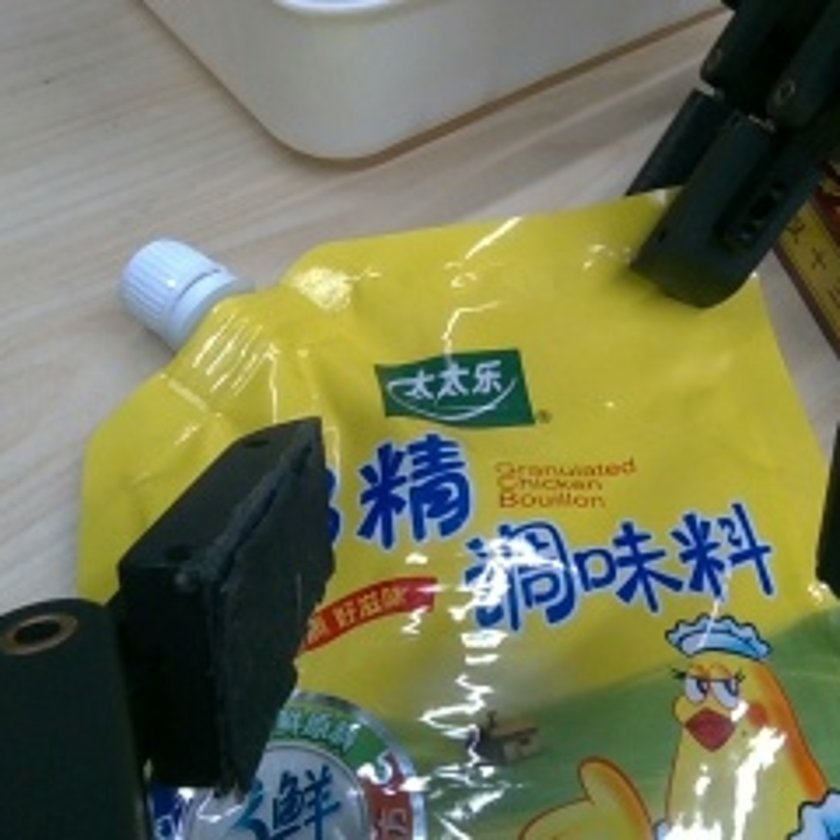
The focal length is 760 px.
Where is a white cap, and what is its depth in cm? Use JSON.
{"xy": [176, 281], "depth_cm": 16.0}
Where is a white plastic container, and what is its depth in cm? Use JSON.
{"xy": [435, 68], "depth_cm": 19.0}
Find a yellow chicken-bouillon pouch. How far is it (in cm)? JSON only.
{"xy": [558, 579], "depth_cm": 13.5}
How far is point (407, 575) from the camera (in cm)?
13.5
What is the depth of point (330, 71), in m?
0.17
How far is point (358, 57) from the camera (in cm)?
17.2
